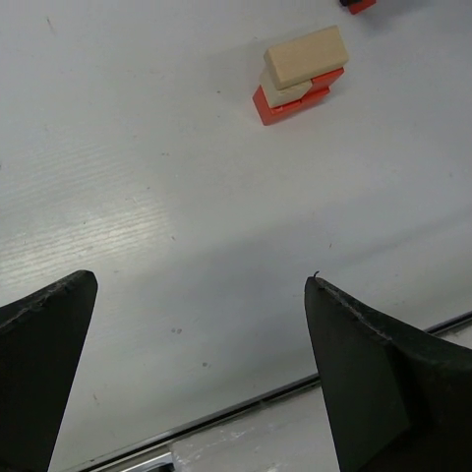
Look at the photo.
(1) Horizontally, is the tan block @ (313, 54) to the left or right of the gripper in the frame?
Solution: Right.
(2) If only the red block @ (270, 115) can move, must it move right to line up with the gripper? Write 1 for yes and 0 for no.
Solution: 0
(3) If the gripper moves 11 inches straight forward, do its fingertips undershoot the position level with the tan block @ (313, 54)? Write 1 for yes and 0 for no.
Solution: 0
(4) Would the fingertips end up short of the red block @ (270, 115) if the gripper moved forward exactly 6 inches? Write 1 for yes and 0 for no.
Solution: 1
